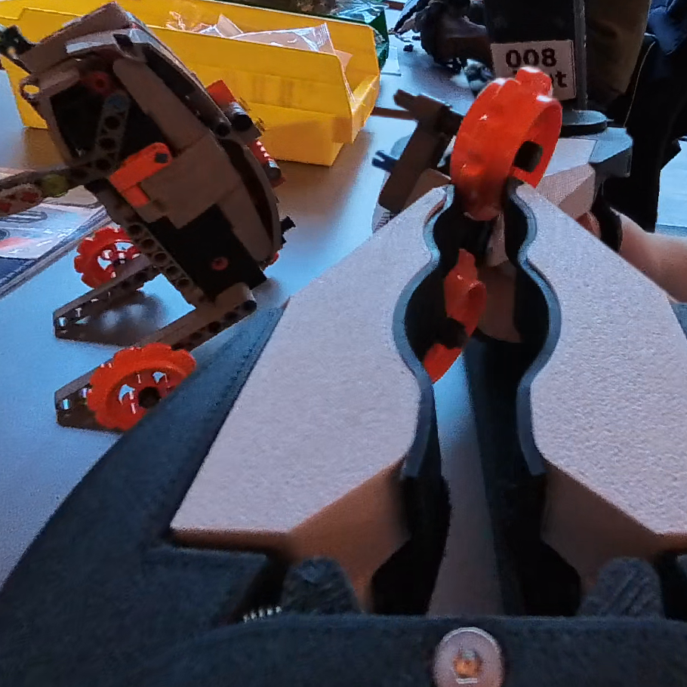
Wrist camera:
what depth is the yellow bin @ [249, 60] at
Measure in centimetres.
49.7
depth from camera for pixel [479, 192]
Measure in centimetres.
13.1
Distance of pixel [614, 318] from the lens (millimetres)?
86
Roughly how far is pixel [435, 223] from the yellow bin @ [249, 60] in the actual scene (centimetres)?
44.8
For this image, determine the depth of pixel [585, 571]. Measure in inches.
3.0
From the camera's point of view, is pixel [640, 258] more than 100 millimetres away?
yes
